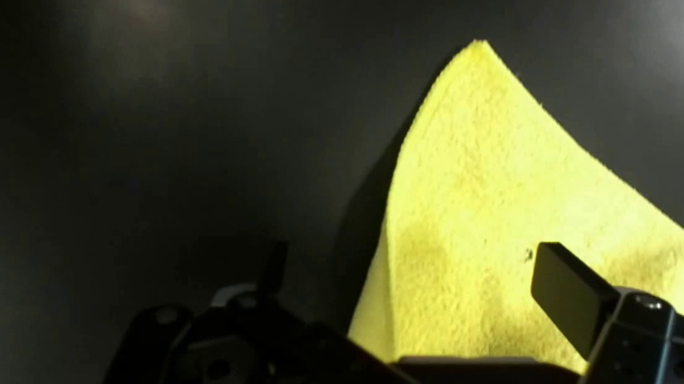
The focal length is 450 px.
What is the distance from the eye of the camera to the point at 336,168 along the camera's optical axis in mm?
181

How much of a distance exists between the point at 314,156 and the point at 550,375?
11.2 centimetres

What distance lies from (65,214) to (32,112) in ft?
0.116

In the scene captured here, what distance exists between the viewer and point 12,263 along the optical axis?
0.484 feet

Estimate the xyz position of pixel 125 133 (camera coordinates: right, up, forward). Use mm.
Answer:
(-76, 20, 157)

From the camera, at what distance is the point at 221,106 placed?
16.6 centimetres

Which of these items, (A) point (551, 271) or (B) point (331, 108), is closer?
(A) point (551, 271)

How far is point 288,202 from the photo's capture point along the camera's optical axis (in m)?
0.176

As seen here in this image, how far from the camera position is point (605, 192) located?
21.5 centimetres

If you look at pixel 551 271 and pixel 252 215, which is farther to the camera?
pixel 252 215

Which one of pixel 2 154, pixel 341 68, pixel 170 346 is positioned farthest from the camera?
pixel 341 68

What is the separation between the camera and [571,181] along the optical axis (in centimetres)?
20.9

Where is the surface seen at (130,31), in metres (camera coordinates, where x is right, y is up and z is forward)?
(-0.073, 0.056, 0.155)

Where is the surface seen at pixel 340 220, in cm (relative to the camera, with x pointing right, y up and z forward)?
(-0.1, -1.2, 18.3)

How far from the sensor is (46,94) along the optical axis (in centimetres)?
14.8

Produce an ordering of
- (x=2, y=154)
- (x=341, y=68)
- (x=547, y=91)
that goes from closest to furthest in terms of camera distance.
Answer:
(x=2, y=154)
(x=341, y=68)
(x=547, y=91)

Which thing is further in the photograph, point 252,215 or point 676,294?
point 676,294

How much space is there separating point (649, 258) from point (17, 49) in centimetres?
27.3

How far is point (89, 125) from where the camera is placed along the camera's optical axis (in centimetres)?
15.3

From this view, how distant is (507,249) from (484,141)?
0.048 metres

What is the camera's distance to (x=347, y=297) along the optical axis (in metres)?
0.185

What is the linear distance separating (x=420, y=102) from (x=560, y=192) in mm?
77

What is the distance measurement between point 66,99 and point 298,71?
0.081 m
